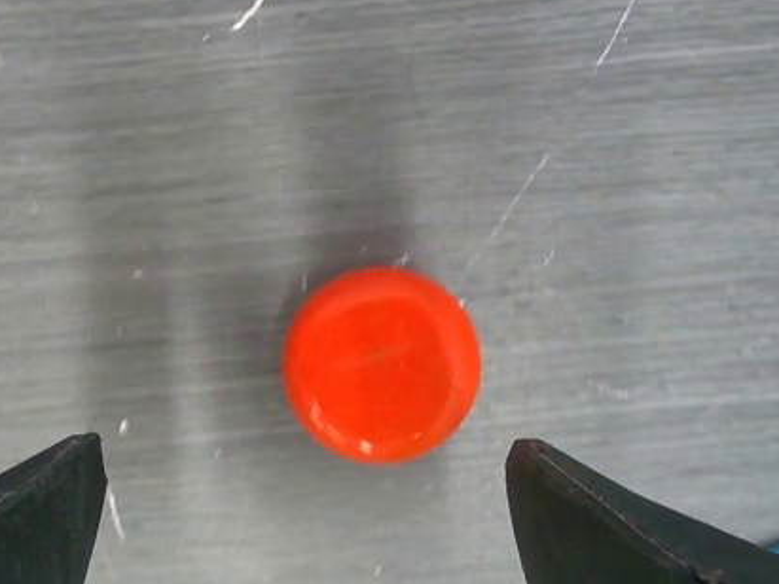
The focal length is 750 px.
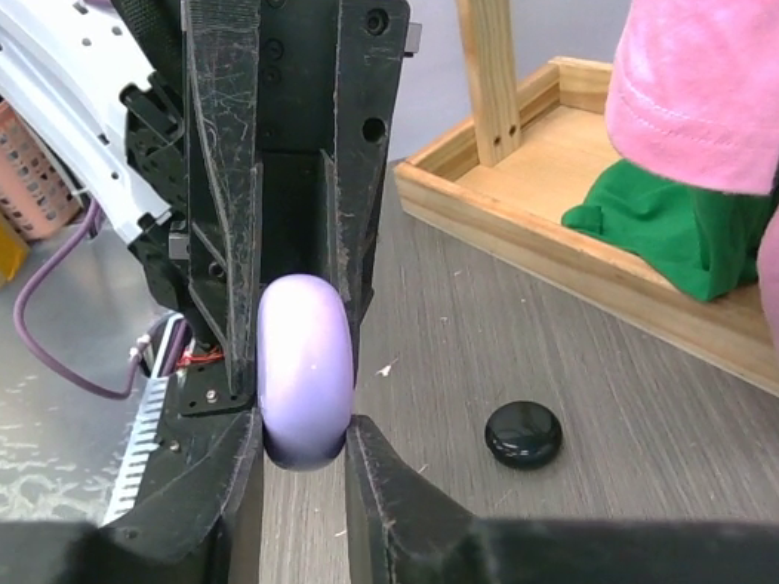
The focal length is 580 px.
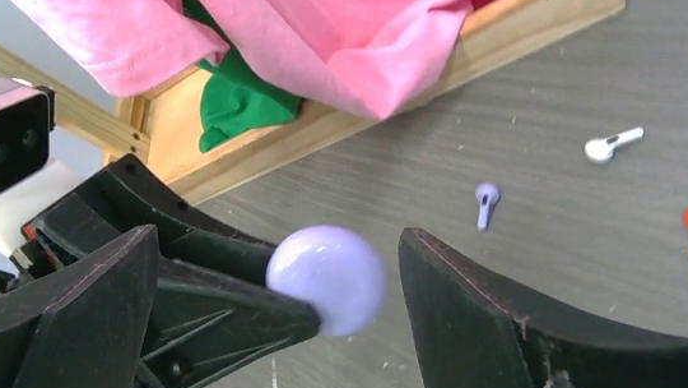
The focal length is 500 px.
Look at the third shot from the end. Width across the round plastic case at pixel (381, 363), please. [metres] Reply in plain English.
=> It measures about 0.048 m.
